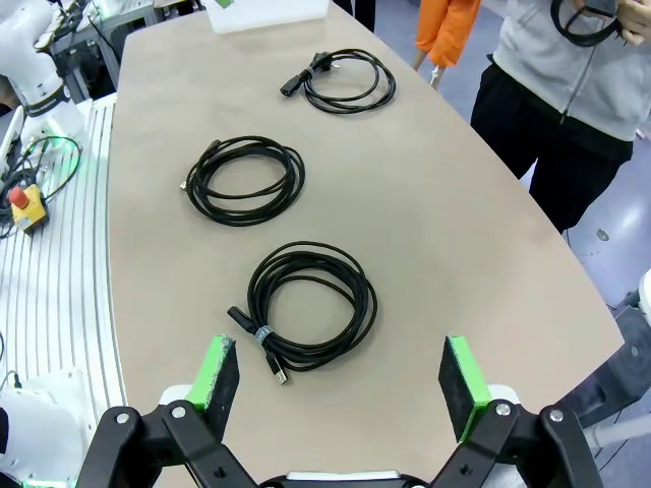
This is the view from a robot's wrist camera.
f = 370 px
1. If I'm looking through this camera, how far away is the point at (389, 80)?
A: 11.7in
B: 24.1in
B: 24.1in
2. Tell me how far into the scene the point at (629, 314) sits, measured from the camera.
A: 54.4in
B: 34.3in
B: 34.3in
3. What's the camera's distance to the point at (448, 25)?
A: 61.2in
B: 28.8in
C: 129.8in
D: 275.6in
A: 61.2in
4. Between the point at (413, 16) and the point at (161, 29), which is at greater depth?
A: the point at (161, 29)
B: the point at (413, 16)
B: the point at (413, 16)
